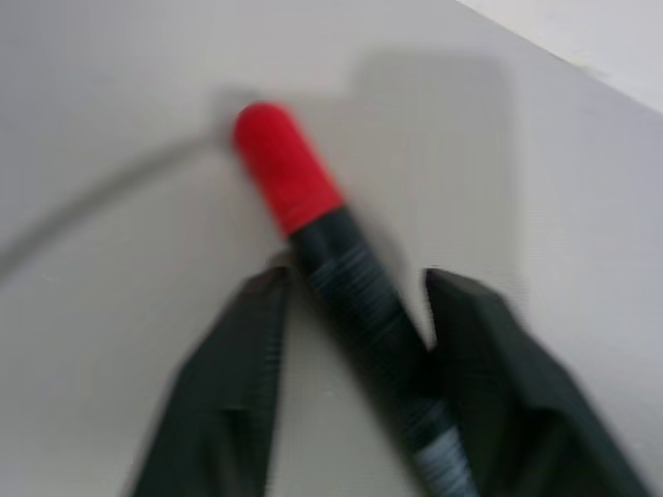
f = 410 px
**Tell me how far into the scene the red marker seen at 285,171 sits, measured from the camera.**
approx. 9.9 cm

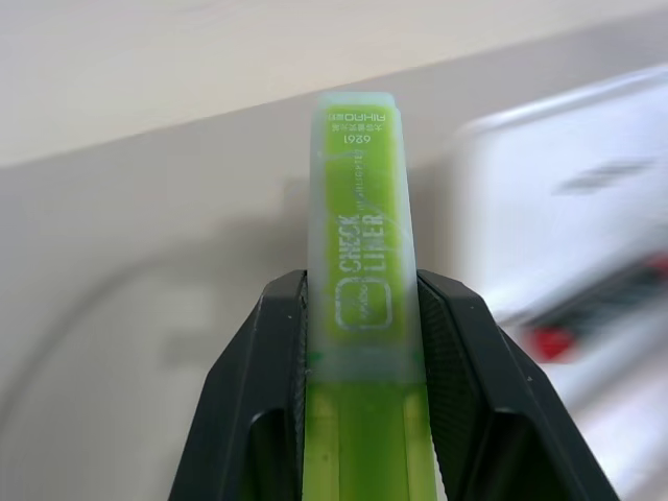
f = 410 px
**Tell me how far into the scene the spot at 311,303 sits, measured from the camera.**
approx. 9.0 cm

